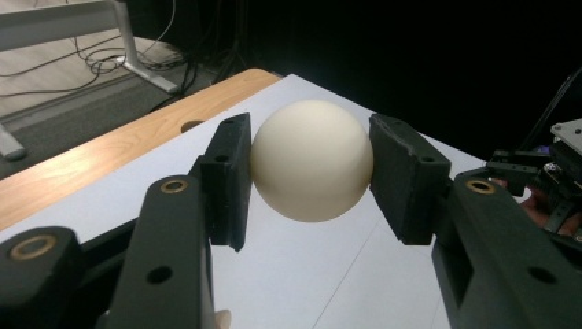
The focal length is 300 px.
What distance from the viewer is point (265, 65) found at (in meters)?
1.635

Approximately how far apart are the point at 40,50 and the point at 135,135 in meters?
2.144

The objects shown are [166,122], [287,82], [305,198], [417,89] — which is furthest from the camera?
[417,89]

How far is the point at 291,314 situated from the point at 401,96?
1.076 m

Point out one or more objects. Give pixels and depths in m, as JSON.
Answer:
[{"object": "cream-white ball", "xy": [312, 161], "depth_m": 0.099}]

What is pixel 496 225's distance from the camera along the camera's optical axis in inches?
2.48

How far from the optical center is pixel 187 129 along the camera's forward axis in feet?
1.613

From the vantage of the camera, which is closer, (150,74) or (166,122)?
(166,122)

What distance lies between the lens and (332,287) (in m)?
0.303

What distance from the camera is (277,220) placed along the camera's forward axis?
13.93 inches

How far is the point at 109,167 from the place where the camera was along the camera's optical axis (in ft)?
1.338

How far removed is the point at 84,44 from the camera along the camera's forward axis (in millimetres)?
2070

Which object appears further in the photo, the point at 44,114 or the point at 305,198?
the point at 44,114

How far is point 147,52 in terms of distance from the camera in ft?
6.792

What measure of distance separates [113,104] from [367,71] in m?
1.342

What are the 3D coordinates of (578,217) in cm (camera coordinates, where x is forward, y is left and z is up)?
(29.5, -28.7, -5.3)

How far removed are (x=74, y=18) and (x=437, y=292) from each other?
1.963 meters

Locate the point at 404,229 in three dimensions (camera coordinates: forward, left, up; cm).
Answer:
(8.9, -3.4, -2.0)
